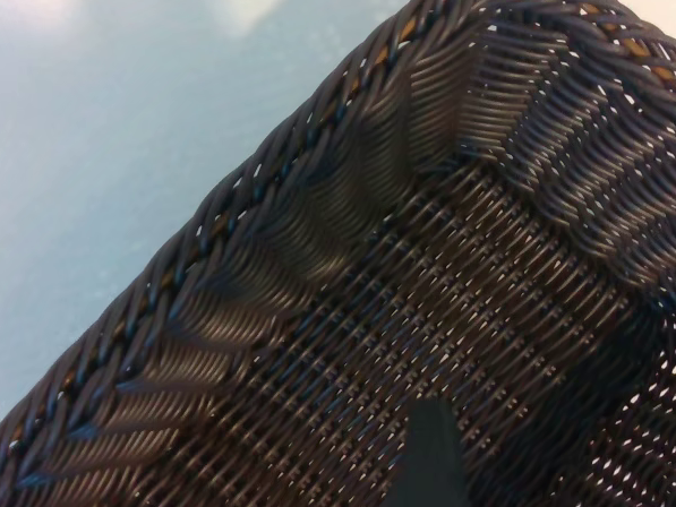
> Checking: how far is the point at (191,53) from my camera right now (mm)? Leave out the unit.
252
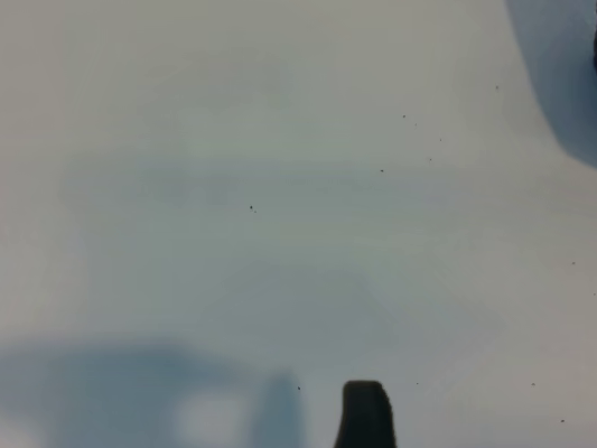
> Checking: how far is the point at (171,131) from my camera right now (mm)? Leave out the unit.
364
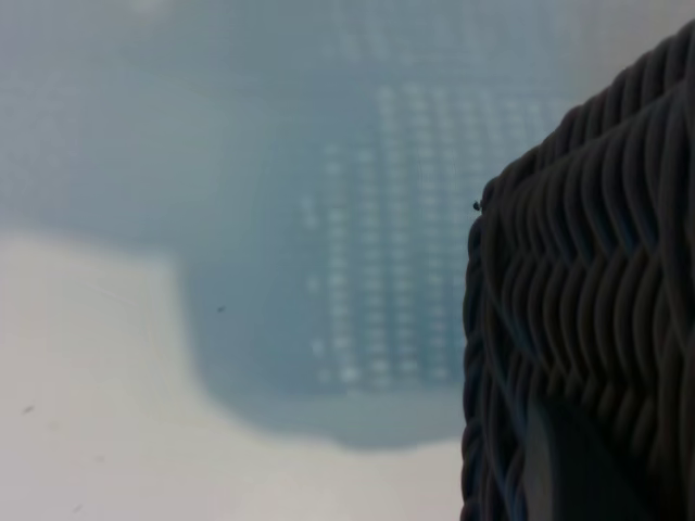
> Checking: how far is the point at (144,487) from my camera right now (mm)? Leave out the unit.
208
